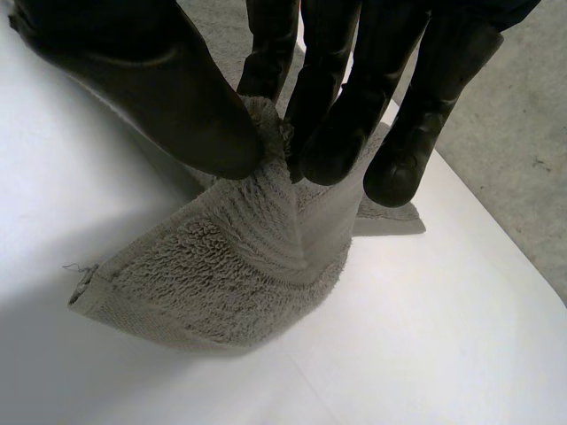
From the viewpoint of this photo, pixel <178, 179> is 23.0 cm away.
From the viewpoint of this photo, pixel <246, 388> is 18.0 cm away.
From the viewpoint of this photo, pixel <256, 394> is 18.1 cm away.
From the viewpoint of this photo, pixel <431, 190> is 49.8 cm away.
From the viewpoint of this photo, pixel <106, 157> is 20.8 cm away.
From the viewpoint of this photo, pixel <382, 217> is 35.5 cm away.
